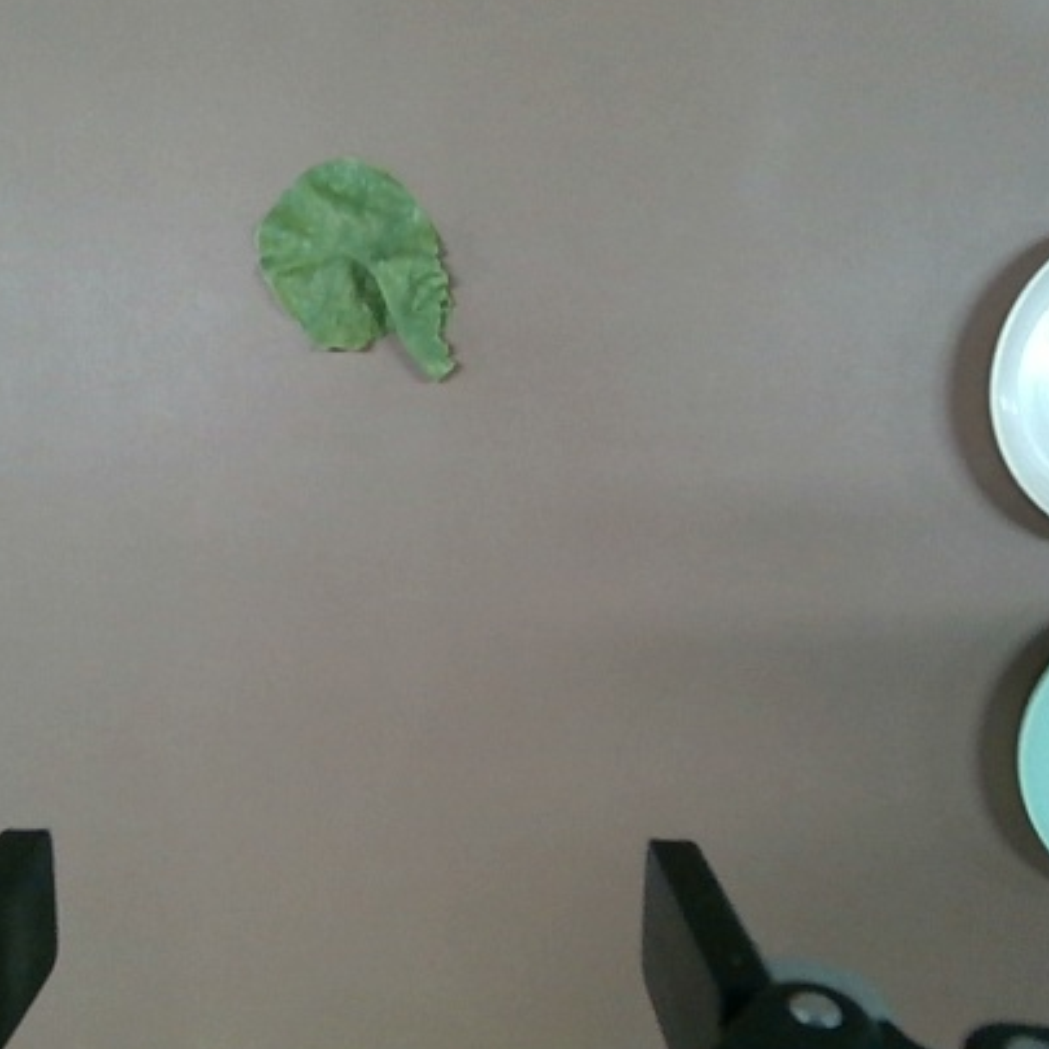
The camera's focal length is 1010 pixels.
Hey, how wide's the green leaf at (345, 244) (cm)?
9.9
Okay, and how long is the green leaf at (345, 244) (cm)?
14.7
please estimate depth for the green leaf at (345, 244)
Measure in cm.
60.7
